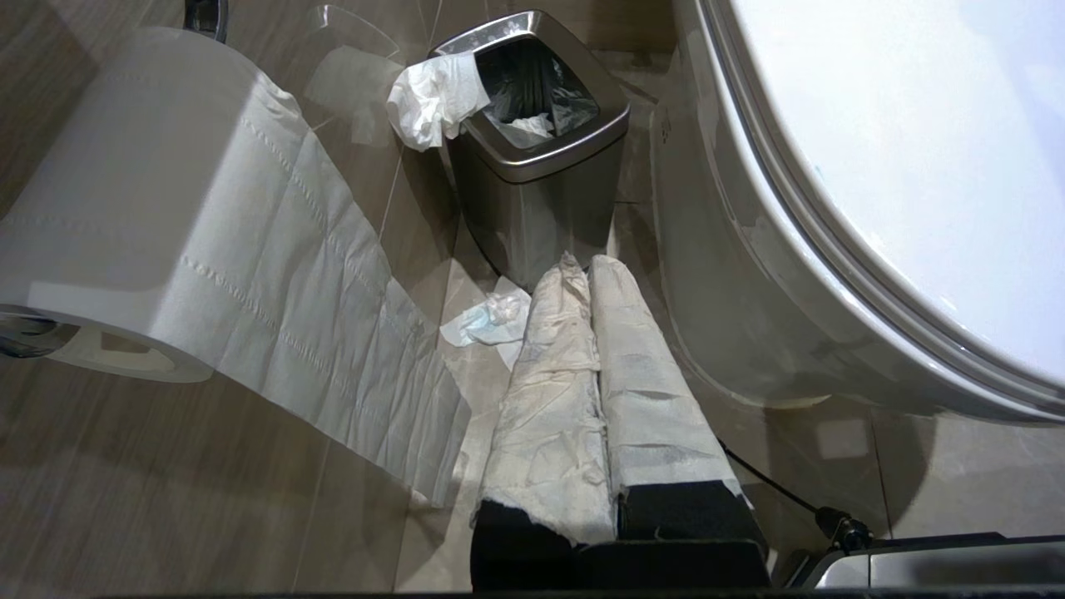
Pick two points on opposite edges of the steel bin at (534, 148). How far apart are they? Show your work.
Physical span ~ 21.8 cm
Opposite edges: (450, 165), (627, 131)
Span in pixels = sqrt((627 - 450)**2 + (165 - 131)**2) = 180 px
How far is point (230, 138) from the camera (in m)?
0.170
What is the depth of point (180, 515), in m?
0.286
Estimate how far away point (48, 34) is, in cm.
19.7
